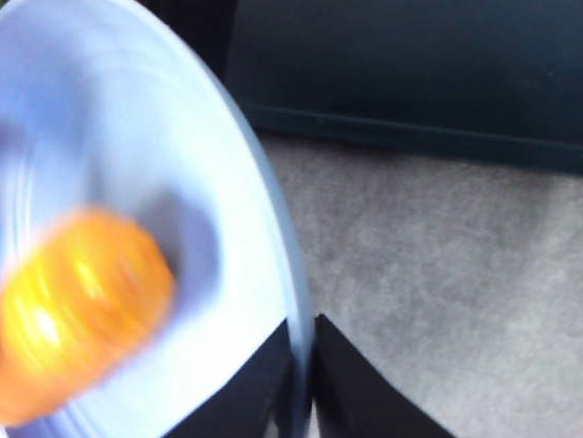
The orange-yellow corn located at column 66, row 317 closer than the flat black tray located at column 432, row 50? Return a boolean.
true
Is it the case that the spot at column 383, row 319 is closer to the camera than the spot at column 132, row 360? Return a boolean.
false
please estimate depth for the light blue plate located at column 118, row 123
6.3 in
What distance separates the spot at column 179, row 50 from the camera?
4.1 in
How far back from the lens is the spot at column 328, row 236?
8.7 in
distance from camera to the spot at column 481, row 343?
7.2 in
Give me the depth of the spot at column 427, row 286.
7.7 in
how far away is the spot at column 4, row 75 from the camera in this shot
6.7 in
